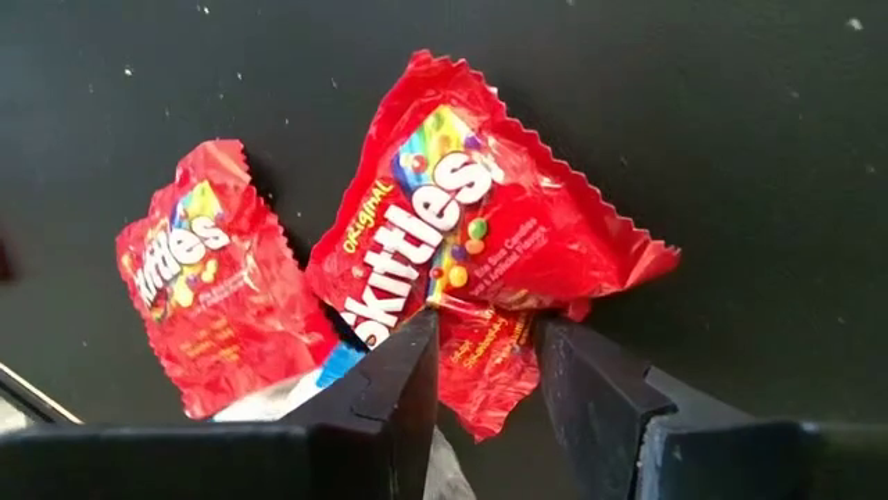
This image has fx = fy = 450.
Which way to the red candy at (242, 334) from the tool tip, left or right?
Left.
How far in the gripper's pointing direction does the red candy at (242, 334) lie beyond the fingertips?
2.6 centimeters.
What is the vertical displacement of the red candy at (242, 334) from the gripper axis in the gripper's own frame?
Down 1.8 centimeters.
